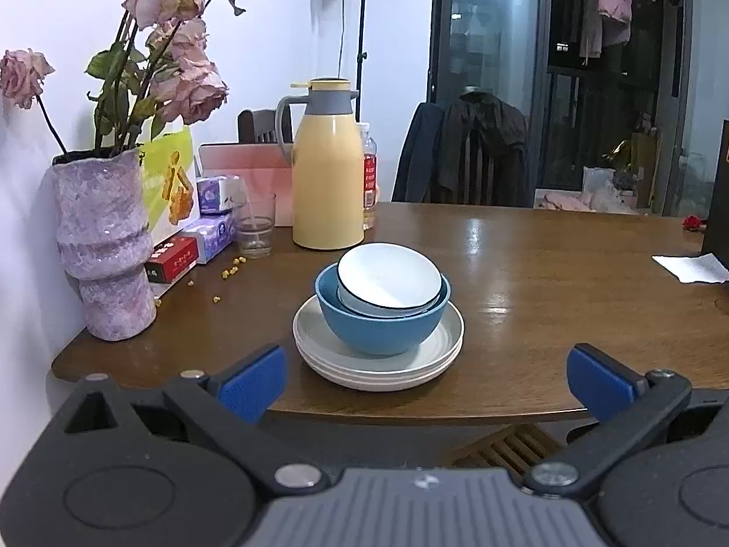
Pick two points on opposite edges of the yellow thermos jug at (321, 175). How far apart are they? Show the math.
Actual size ≈ 31.4 cm
Edges: (312, 79), (329, 250)
Size in pixels = √((329 - 312)² + (250 - 79)²) = 172 px
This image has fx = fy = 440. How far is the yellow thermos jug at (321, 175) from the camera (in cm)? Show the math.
Distance from the camera = focal length × actual size / size in pixels = 440 × 31.4 / 172 = 80.3 cm
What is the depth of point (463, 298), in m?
0.665
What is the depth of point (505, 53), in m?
2.313
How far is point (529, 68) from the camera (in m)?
2.337
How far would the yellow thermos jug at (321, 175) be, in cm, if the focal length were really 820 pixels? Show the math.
Distance from the camera = focal length × actual size / size in pixels = 820 × 31.4 / 172 = 149.7 cm
